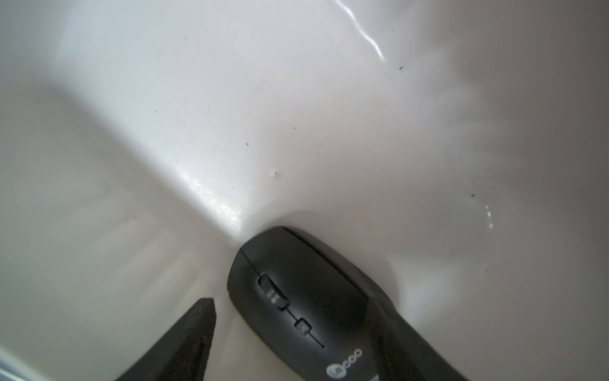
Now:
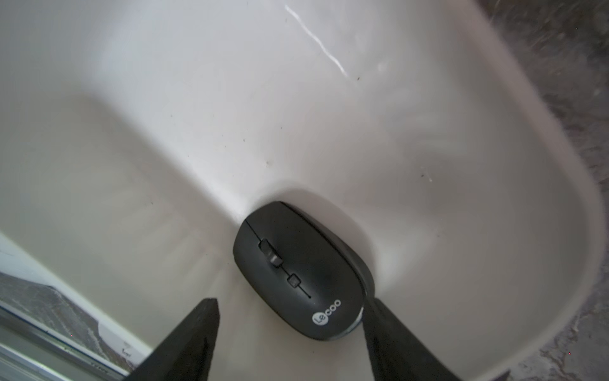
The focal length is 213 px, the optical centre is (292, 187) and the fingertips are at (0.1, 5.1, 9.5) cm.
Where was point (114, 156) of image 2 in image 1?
[83, 160]
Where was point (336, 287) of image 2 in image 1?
[356, 334]
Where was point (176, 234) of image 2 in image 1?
[162, 257]
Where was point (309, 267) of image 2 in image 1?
[321, 311]
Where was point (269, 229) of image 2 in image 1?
[270, 262]
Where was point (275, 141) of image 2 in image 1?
[285, 147]
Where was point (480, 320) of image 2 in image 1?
out of view
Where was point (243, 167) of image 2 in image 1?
[244, 177]
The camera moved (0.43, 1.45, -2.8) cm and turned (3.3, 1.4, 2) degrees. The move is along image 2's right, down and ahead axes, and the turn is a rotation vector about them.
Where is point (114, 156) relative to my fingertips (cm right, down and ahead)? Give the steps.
Match in image 1: (83, 160)
Lens distortion: small
With the camera's turn undone = (83, 160) rotated by (-3.3, -1.4, -2) degrees = (73, 179)
Shift in x = 73 - 114 = -41 px
Pixels from centre = 73 - 292 = -219 px
Depth = (focal length * move right - pixels from centre * move ahead) / shift = (213 * 0.43 - (-219) * (-2.8)) / (-41) = (91.59 - 613.2) / (-41) = -521.61 / (-41) = 12.7 cm
Right of the camera = (x - centre x) * depth / focal length = (114 - 292) * 12.7 / 213 = -10.6 cm
Down from the camera = (y - centre y) * depth / focal length = (156 - 187) * 12.7 / 213 = -1.8 cm
Offset = (right, down, depth) - fingertips = (-10.6, -1.8, 12.7) - (0.1, 5.1, 9.5) = (-10.7, -6.9, 3.2) cm
Is that point where the fingertips would close? no
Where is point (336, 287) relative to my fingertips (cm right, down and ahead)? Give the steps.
Match in image 1: (356, 334)
Lens distortion: small
With the camera's turn undone = (356, 334) rotated by (-3.3, -1.4, -2) degrees = (358, 349)
Shift in y = 349 - 287 = 62 px
Pixels from centre = 349 - 187 = 162 px
Depth = (focal length * move down - pixels from centre * move ahead) / shift = (213 * 1.45 - 162 * (-2.8)) / 62 = (308.85 - (-453.6)) / 62 = 762.45 / 62 = 12.3 cm
Right of the camera ~ 2.6 cm
Down from the camera ~ 5.4 cm
Offset = (right, down, depth) - fingertips = (2.6, 5.4, 12.3) - (0.1, 5.1, 9.5) = (2.5, 0.3, 2.8) cm
Is that point where the fingertips would close? no
